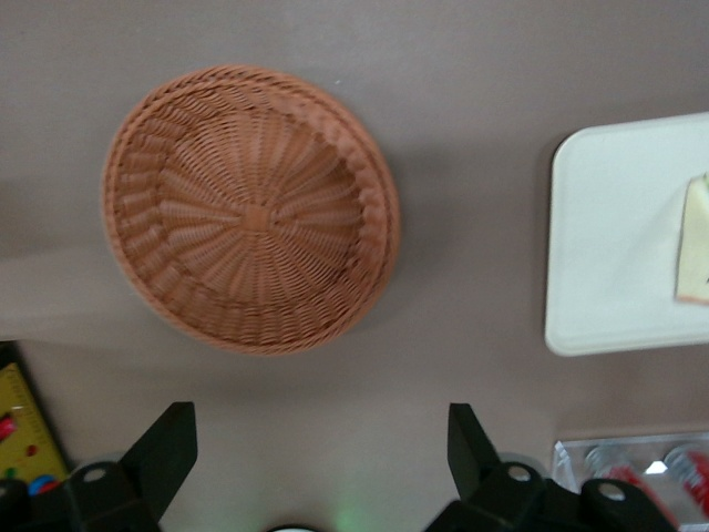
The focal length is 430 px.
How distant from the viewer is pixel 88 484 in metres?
0.100

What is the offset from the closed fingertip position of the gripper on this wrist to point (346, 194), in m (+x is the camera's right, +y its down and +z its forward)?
(0.000, -0.133, 0.283)

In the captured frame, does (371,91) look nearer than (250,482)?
Yes

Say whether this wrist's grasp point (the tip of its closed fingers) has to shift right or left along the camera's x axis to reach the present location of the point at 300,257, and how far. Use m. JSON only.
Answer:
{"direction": "left", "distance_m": 0.051}

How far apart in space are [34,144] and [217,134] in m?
0.200

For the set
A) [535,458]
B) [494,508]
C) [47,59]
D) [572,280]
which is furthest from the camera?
[535,458]

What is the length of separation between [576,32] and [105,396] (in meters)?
0.693

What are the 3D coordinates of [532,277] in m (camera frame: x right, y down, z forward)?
(0.202, 0.007, 0.496)

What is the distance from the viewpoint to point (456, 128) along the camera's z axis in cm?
43.3

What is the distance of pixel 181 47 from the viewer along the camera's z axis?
0.409 m

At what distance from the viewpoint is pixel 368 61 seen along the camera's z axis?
411mm

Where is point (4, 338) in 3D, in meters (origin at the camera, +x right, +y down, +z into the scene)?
(-0.447, 0.085, 0.542)

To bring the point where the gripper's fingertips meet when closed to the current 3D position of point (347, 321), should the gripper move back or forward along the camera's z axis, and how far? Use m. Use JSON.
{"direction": "forward", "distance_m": 0.292}

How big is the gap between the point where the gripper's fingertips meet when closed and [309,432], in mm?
466

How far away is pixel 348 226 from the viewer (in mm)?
461

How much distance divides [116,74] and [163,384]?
1.222 feet

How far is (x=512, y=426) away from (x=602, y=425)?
121mm

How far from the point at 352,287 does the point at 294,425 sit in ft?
0.804

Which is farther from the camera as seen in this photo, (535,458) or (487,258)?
(535,458)

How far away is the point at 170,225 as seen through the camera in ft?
1.530

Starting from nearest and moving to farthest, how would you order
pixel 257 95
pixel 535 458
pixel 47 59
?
pixel 257 95 < pixel 47 59 < pixel 535 458

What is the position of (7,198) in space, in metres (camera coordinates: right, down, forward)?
(-0.386, -0.080, 0.471)

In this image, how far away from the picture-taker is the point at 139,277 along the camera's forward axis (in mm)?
447

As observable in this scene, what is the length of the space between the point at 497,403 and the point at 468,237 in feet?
0.788

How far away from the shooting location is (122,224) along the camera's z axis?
1.409ft

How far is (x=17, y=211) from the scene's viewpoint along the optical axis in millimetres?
476
